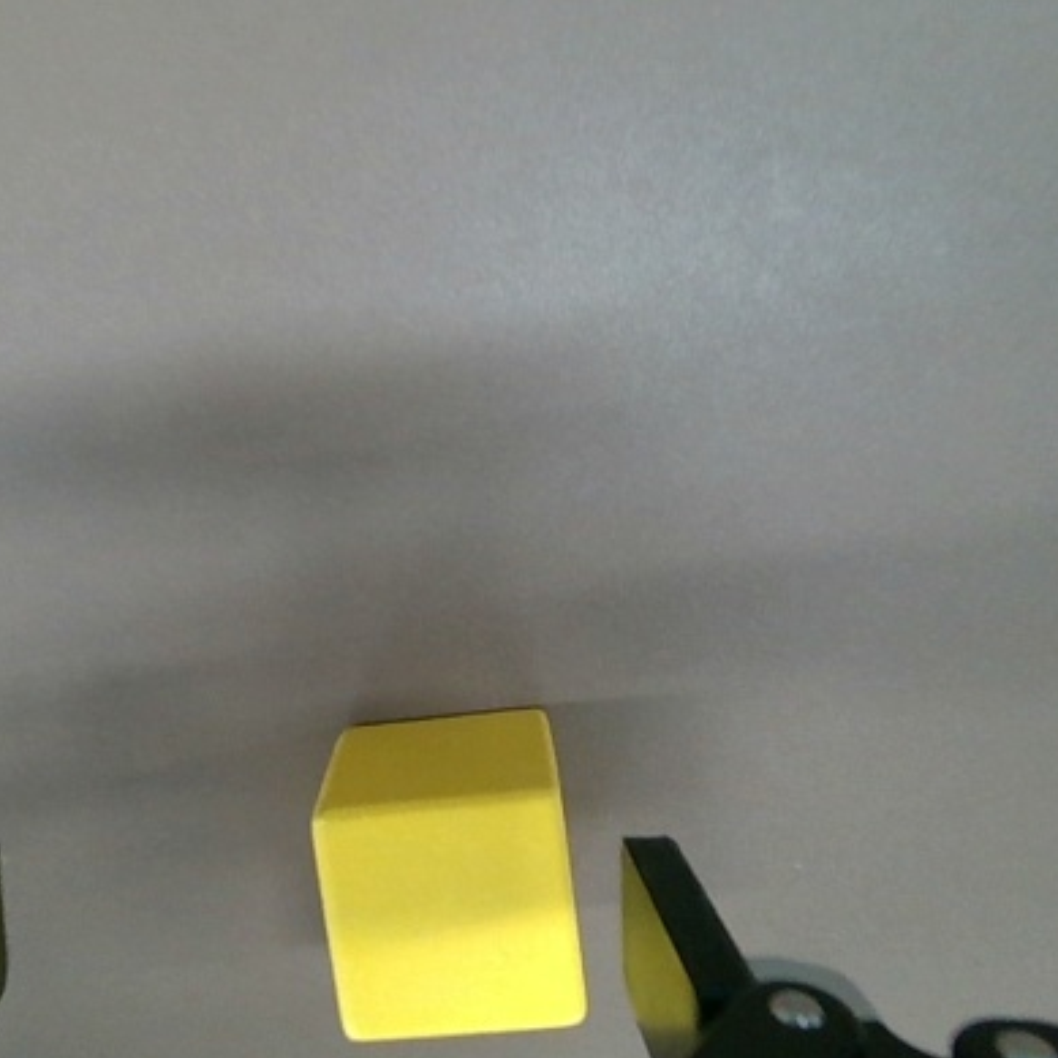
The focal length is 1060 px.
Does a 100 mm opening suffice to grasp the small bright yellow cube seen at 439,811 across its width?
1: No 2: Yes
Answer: 2
